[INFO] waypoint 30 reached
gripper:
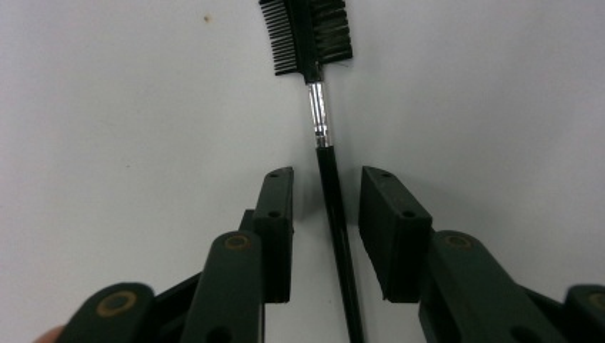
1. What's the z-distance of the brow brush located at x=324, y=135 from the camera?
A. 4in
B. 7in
A
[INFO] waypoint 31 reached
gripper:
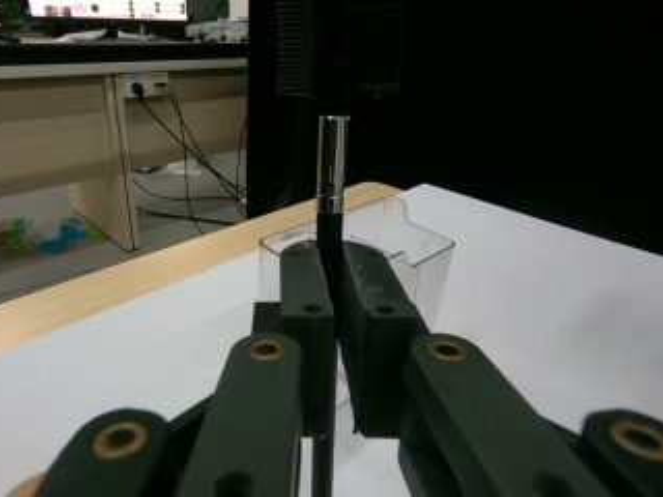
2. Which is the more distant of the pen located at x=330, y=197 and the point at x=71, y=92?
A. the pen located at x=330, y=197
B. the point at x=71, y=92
B
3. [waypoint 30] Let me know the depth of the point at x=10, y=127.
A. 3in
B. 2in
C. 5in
C
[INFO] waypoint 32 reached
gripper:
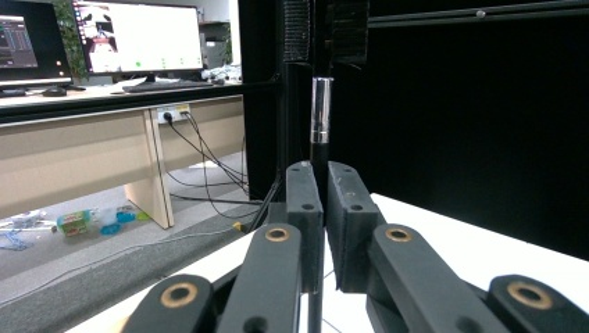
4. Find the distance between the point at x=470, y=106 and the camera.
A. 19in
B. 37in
B
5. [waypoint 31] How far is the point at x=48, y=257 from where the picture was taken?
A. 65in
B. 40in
A
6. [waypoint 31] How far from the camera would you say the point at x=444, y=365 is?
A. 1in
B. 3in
B
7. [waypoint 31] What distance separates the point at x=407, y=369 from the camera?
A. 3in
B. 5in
A
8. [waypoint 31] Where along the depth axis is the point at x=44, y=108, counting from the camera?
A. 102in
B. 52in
B
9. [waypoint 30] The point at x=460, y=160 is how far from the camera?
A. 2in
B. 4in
B
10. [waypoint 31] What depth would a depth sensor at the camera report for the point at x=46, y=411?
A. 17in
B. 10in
B
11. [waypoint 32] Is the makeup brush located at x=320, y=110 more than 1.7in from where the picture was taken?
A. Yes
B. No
A
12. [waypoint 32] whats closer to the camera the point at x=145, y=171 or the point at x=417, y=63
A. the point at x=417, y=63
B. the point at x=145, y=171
A
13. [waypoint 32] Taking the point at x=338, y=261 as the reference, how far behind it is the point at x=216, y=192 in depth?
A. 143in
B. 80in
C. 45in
B
